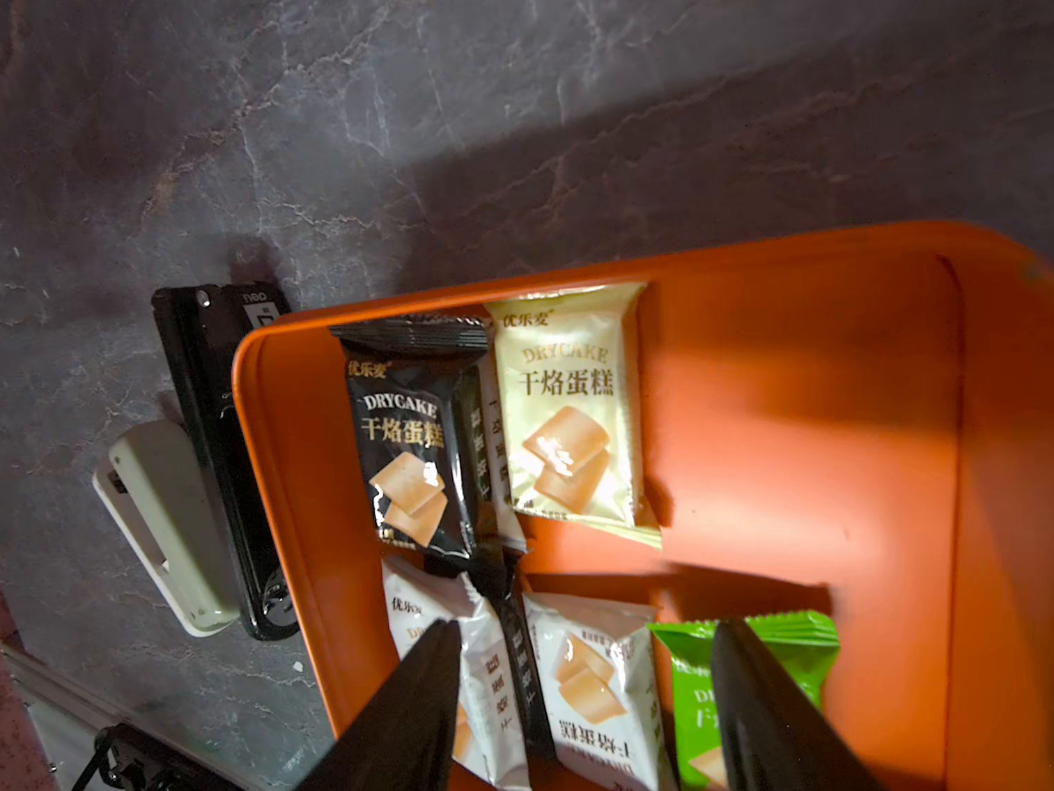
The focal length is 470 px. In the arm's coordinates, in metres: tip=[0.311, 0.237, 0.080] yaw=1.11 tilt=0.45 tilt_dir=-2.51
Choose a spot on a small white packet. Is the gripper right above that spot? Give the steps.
Small white packet: pixel (591, 637)
Spot straight below the gripper: (654, 513)
Error right in the image ≈ -0.018 m
Error up in the image ≈ -0.043 m
Image right, in the arm's axes = (cos(yaw), sin(yaw)) = (cos(1.11), sin(1.11)) = (0.445, 0.896)
Image up, in the arm's axes = (-sin(yaw), cos(yaw)) = (-0.896, 0.445)
Move = error right · image right + error up · image up = -0.018 · (0.445, 0.896) + (-0.043) · (-0.896, 0.445) = (0.031, -0.035) m
New position = tip + move = (0.311, 0.237) + (0.031, -0.035) = (0.342, 0.202) m
Length of the move = √(0.031² + (-0.035)²) = 0.047 m
Lined up (within 0.02 m)? 0.047 ≥ 0.02, so no
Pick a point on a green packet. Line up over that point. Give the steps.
Green packet: pixel (800, 637)
Spot straight below the gripper: (654, 513)
Error right in the image ≈ 0.044 m
Error up in the image ≈ -0.030 m
Image right, in the arm's axes = (cos(yaw), sin(yaw)) = (cos(1.11), sin(1.11)) = (0.445, 0.896)
Image up, in the arm's axes = (-sin(yaw), cos(yaw)) = (-0.896, 0.445)
Move = error right · image right + error up · image up = 0.044 · (0.445, 0.896) + (-0.030) · (-0.896, 0.445) = (0.046, 0.026) m
New position = tip + move = (0.311, 0.237) + (0.046, 0.026) = (0.357, 0.263) m
Length of the move = √(0.046² + 0.026²) = 0.053 m
Already lined up (within 0.02 m)? 0.053 ≥ 0.02, so no
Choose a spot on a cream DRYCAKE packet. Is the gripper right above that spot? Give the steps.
Cream DRYCAKE packet: pixel (563, 337)
Spot straight below the gripper: (654, 513)
Error right in the image ≈ -0.028 m
Error up in the image ≈ 0.050 m
Image right, in the arm's axes = (cos(yaw), sin(yaw)) = (cos(1.11), sin(1.11)) = (0.445, 0.896)
Image up, in the arm's axes = (-sin(yaw), cos(yaw)) = (-0.896, 0.445)
Move = error right · image right + error up · image up = -0.028 · (0.445, 0.896) + 0.050 · (-0.896, 0.445) = (-0.057, -0.003) m
New position = tip + move = (0.311, 0.237) + (-0.057, -0.003) = (0.254, 0.234) m
Length of the move = √((-0.057)² + (-0.003)²) = 0.057 m
Lined up (within 0.02 m)? 0.057 ≥ 0.02, so no
